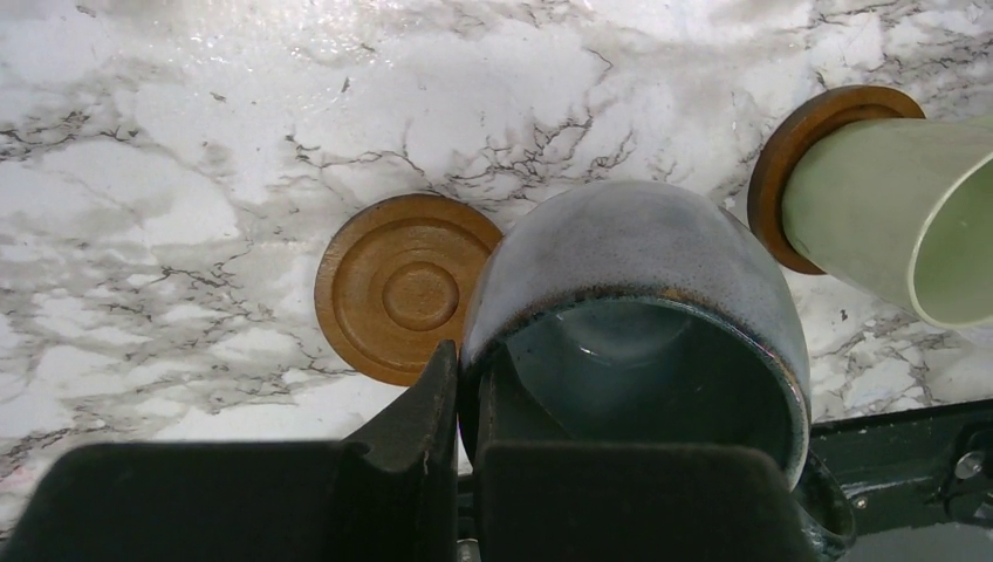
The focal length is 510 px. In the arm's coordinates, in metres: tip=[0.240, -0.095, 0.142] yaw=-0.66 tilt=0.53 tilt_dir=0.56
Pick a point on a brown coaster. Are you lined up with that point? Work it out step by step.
Brown coaster: pixel (408, 252)
Spot straight below the gripper: (438, 239)
Gap right in the image ≈ -0.016 m
Gap up in the image ≈ -0.006 m
Image right, in the arm's axes = (cos(yaw), sin(yaw)) = (cos(-0.66), sin(-0.66)) = (0.790, -0.613)
Image up, in the arm's axes = (-sin(yaw), cos(yaw)) = (0.613, 0.790)
Move = gap right × image right + gap up × image up = -0.016 × (0.790, -0.613) + (-0.006) × (0.613, 0.790) = (-0.016, 0.005) m
New position = tip + move = (0.240, -0.095) + (-0.016, 0.005) = (0.224, -0.090) m
Length of the move = √((-0.016)² + 0.005²) = 0.017 m
Lined up (within 0.02 m)? 0.017 < 0.02, so yes
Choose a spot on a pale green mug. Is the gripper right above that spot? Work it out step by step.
Pale green mug: pixel (888, 193)
Spot straight below the gripper: (438, 239)
Gap right in the image ≈ 0.189 m
Gap up in the image ≈ 0.030 m
Image right, in the arm's axes = (cos(yaw), sin(yaw)) = (cos(-0.66), sin(-0.66)) = (0.790, -0.613)
Image up, in the arm's axes = (-sin(yaw), cos(yaw)) = (0.613, 0.790)
Move = gap right × image right + gap up × image up = 0.189 × (0.790, -0.613) + 0.030 × (0.613, 0.790) = (0.168, -0.092) m
New position = tip + move = (0.240, -0.095) + (0.168, -0.092) = (0.408, -0.187) m
Length of the move = √(0.168² + (-0.092)²) = 0.192 m
Lined up (within 0.02 m)? 0.192 ≥ 0.02, so no
